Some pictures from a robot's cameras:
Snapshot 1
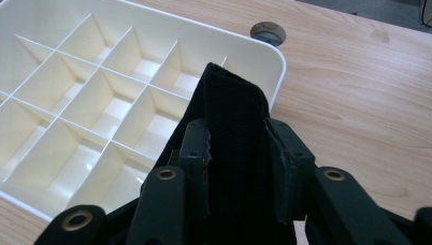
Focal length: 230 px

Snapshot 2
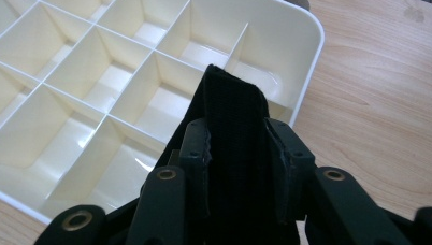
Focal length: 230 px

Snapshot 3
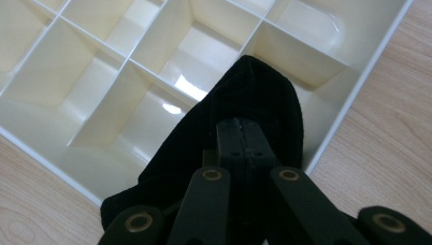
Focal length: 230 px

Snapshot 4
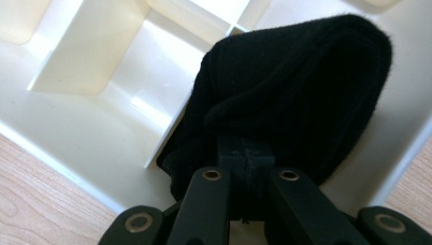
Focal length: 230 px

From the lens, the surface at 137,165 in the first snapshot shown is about 235 millimeters away.
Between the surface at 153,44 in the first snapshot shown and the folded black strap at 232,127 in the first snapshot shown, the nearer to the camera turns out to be the folded black strap at 232,127 in the first snapshot shown.
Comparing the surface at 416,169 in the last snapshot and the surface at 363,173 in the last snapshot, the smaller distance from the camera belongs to the surface at 363,173 in the last snapshot.
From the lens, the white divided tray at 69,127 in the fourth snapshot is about 85 millimeters away.
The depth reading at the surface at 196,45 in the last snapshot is 133 millimeters.
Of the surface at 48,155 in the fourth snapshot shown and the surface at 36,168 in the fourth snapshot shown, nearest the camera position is the surface at 48,155 in the fourth snapshot shown.
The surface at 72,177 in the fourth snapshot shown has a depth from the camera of 61 millimeters.
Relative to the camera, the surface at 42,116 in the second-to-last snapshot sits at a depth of 164 millimeters.
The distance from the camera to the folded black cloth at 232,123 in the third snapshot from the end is 93 millimeters.
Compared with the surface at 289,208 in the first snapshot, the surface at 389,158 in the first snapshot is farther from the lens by 167 millimeters.
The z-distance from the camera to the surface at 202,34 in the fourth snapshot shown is 122 millimeters.
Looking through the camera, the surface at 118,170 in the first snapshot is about 229 millimeters away.
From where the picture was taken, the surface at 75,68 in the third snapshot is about 184 millimeters away.
